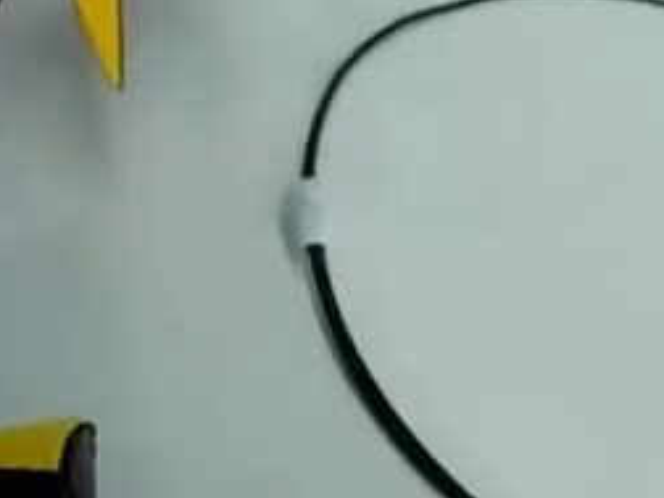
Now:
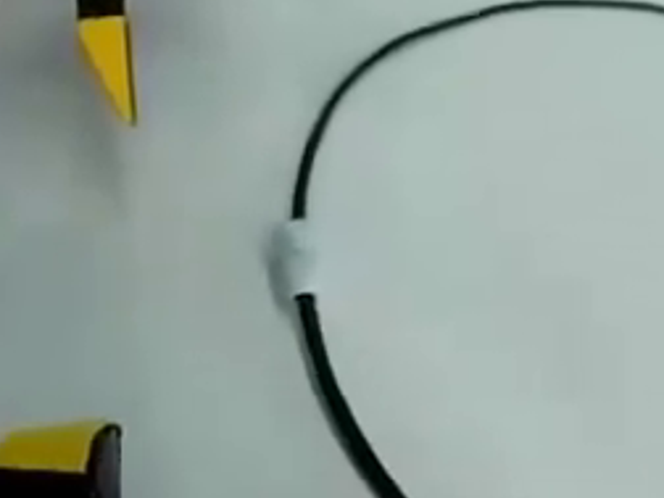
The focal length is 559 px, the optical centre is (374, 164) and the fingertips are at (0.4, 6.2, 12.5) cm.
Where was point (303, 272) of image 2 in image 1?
[313, 223]
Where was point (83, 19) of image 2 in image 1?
out of view
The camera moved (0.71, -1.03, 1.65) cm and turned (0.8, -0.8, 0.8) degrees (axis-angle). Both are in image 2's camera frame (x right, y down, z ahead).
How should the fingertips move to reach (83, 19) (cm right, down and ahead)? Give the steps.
In image 1: out of view, so can't triangulate
Estimated depth ≈ 21.6 cm
Right of the camera ≈ -12.8 cm
Down from the camera ≈ -6.4 cm
From the fingertips = (right, down, depth) − fingertips = (-12.8, -6.4, 21.6) − (0.4, 6.2, 12.5) = (-13.2, -12.6, 9.1) cm
Would the fingertips close on that exact spot? no
